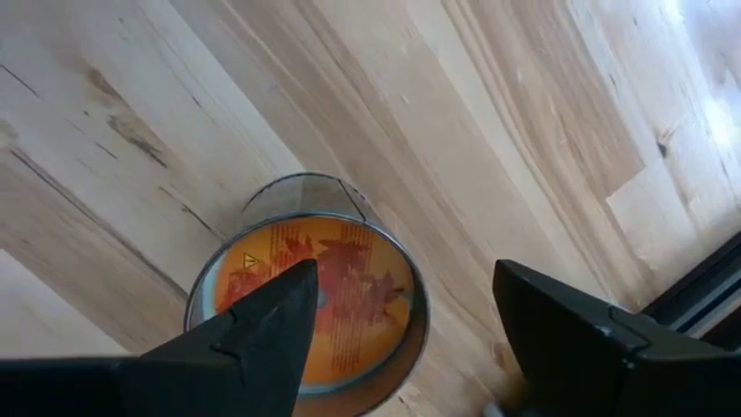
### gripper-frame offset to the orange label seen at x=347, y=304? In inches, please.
0.8 to the left, then 0.9 down, then 0.7 forward

